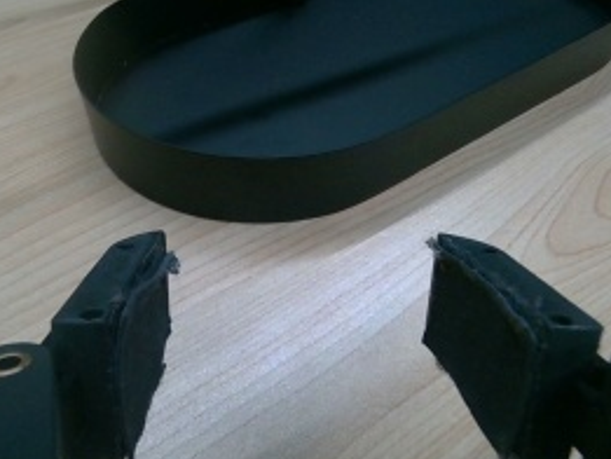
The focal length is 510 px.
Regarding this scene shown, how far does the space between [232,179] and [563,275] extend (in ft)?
0.376

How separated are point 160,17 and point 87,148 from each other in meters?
0.085

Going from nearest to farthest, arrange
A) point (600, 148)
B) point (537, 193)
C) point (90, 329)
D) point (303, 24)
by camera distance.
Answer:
point (90, 329), point (537, 193), point (600, 148), point (303, 24)

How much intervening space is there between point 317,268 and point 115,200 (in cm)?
8.1

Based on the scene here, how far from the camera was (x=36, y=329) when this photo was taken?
149 mm

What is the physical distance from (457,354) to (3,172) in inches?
7.32

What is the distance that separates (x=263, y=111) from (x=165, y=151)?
0.238 feet

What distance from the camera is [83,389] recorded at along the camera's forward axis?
0.068m

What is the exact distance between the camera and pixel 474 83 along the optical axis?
0.252 metres

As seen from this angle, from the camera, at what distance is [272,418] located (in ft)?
0.451

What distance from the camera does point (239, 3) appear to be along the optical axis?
0.915 ft

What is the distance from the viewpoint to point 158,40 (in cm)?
25.4

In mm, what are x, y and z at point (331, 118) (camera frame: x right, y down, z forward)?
(11, -49, 228)

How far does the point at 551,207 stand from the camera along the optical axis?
7.87 inches

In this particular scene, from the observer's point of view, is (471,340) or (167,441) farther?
(167,441)

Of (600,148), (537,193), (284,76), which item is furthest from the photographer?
(284,76)

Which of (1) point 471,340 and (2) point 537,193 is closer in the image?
(1) point 471,340

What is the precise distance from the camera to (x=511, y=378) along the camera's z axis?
0.077 metres

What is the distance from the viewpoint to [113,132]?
17.4 centimetres

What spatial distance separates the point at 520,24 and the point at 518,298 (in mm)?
260

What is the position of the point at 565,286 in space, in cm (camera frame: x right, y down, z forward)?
(8.4, 1.9, 17.5)

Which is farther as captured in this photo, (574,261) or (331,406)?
(574,261)

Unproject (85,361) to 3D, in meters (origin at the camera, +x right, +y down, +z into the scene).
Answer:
(-0.031, 0.018, 0.067)
